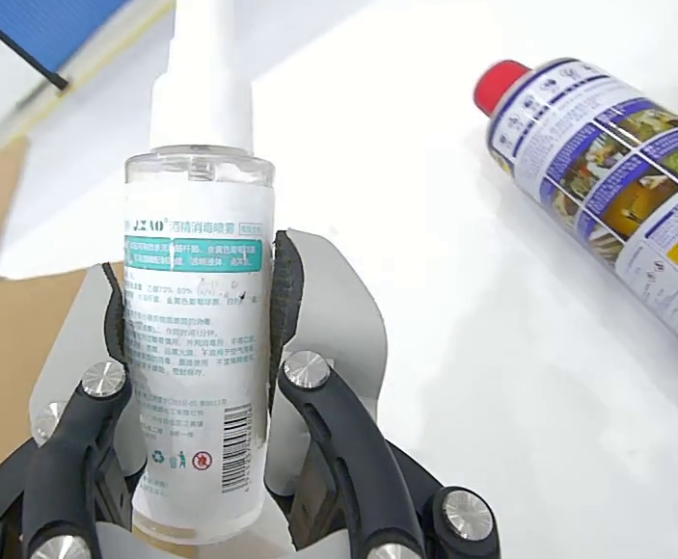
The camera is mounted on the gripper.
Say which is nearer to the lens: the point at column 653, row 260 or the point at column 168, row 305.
The point at column 168, row 305
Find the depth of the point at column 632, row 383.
9.3 in
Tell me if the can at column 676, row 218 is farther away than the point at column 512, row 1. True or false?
False
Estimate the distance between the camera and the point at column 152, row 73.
88.7 in
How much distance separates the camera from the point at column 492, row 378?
10.4 in
